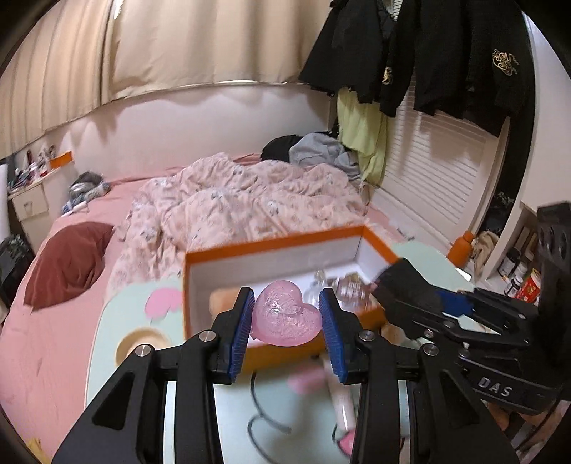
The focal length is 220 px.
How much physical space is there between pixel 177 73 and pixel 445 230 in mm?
1594

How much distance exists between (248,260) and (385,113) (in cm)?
78.2

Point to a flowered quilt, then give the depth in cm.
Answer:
(249, 199), 81.5 cm

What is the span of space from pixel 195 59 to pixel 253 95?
1.495 feet

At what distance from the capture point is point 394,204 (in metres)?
0.977

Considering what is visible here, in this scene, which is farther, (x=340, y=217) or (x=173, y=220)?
(x=340, y=217)

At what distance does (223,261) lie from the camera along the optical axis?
25.4cm

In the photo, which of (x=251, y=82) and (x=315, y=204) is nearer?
(x=315, y=204)

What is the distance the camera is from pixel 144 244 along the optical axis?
1.982 ft

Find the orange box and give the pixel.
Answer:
(285, 351)

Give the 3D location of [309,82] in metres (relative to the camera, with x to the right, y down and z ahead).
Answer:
(0.147, -0.921, 1.053)

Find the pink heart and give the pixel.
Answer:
(287, 314)

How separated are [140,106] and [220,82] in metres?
0.524

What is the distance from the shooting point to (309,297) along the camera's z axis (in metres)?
0.264

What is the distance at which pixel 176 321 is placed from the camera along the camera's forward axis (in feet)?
0.753

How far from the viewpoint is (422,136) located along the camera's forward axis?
2.370ft

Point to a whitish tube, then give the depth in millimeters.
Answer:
(340, 399), 154 millimeters

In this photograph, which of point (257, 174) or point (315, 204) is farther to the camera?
point (257, 174)

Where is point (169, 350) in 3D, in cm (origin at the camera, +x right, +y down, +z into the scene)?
(-4.5, 4.4, 7.0)

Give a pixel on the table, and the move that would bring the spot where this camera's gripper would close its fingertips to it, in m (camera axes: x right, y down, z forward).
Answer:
[106,321], offset (-0.236, 0.075, 0.074)

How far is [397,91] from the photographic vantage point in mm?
617

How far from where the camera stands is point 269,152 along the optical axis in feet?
4.279

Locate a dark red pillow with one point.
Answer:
(67,264)
